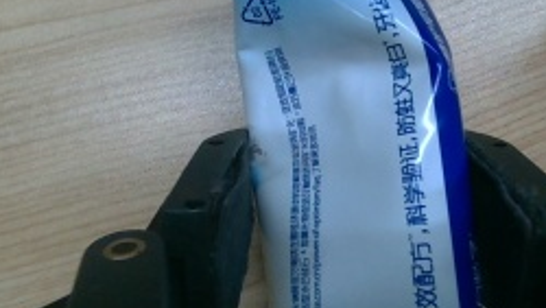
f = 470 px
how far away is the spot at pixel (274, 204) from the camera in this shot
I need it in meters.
0.084 meters

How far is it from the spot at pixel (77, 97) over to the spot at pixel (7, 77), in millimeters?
21 millimeters

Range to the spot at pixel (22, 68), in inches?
5.2 inches

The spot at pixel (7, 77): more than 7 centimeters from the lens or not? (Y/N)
Y

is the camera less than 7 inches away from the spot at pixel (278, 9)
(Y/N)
Y

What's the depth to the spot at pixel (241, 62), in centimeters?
8.7 centimeters

